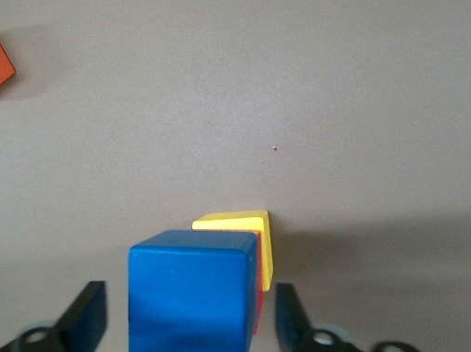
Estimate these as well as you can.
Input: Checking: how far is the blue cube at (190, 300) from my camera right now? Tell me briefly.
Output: Roughly 14.0 cm.
